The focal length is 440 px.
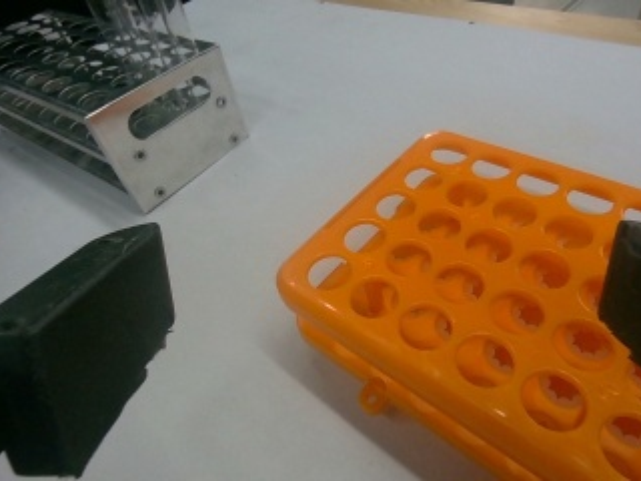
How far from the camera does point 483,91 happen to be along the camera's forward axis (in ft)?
1.086

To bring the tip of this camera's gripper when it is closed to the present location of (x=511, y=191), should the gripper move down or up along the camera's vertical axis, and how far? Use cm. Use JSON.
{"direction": "up", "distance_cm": 2.8}

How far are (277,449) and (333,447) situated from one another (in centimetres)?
2.3

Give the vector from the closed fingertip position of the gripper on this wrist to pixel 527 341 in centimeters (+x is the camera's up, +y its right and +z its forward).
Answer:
(-2.6, 4.9, 2.4)

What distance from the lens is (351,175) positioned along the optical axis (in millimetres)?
291

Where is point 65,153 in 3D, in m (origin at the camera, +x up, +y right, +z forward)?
(0.066, -0.191, 0.341)

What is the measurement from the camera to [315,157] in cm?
31.2

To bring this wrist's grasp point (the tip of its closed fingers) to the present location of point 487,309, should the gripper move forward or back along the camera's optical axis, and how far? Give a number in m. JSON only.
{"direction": "forward", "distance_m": 0.035}

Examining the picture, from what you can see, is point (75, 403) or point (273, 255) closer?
point (75, 403)

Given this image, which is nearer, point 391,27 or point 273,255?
point 273,255

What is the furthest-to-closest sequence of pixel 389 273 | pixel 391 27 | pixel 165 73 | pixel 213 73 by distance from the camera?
1. pixel 391 27
2. pixel 213 73
3. pixel 165 73
4. pixel 389 273

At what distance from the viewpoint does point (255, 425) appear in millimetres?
187

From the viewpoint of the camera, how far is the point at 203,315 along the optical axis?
234mm

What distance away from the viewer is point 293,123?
348 mm

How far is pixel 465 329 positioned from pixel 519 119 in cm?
21.4

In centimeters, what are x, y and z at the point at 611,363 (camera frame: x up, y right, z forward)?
(-3.8, 8.9, 12.5)

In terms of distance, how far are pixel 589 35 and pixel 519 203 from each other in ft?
1.086

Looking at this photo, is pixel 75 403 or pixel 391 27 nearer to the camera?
pixel 75 403

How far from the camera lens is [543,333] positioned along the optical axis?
5.36 inches

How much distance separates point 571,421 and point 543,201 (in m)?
0.092

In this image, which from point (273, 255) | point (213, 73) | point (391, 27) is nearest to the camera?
point (273, 255)

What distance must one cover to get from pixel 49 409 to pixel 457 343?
0.115 metres

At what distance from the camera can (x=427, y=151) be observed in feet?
0.701

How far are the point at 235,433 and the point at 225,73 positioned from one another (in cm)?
23.6

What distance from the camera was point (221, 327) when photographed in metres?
0.227

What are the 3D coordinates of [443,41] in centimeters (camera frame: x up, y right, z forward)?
(18.8, 11.6, 40.1)

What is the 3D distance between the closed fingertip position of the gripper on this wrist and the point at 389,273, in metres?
0.056
